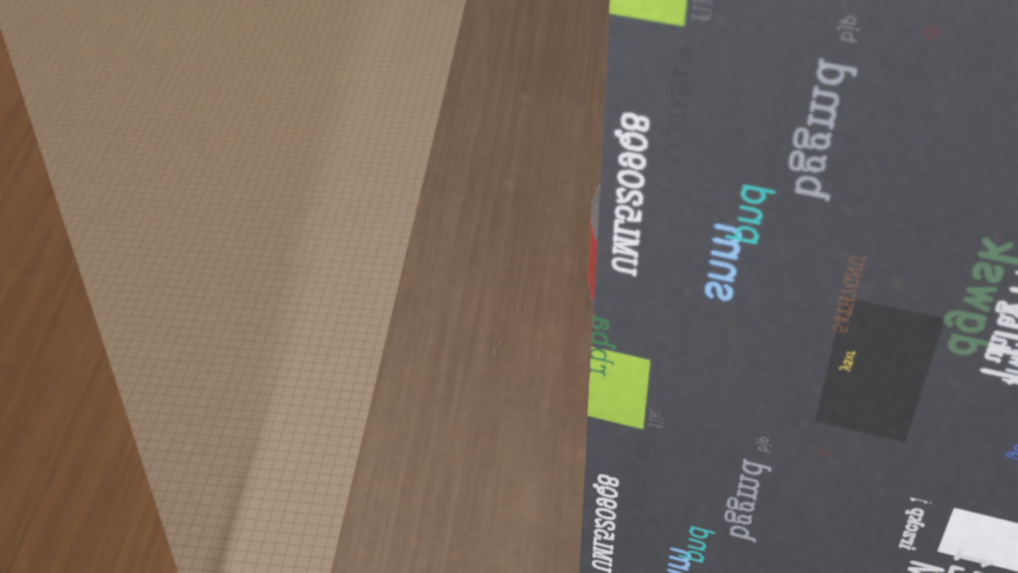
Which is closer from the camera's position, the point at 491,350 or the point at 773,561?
the point at 773,561

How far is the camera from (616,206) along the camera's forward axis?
0.20 metres

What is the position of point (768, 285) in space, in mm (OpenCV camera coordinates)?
(39, 0, 198)

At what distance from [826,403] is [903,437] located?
0.044 ft

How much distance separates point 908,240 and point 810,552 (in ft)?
0.25

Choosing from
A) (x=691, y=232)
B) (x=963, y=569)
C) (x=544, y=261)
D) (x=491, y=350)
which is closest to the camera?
(x=691, y=232)

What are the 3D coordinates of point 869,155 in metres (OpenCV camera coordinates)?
(0.048, -0.018, 0.177)

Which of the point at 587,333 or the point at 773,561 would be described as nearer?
the point at 773,561

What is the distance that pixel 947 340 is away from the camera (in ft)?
0.64

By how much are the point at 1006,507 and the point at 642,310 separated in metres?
0.07

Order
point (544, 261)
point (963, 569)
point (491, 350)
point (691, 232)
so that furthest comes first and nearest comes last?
point (544, 261) → point (491, 350) → point (963, 569) → point (691, 232)

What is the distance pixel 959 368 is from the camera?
19.7 centimetres

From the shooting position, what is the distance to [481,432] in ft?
1.25

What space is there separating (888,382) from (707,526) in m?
0.05

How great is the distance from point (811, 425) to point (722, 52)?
7.2 centimetres

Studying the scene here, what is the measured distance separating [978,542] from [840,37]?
10.1cm

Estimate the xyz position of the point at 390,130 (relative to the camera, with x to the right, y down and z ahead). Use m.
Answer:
(-0.146, -0.192, 1.624)

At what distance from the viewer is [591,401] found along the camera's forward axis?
22.9 centimetres

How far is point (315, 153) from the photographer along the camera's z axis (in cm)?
159.4

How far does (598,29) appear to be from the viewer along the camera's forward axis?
20.80 inches

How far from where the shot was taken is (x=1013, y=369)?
0.19 metres

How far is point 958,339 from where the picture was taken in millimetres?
194

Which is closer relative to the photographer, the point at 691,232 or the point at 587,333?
the point at 691,232
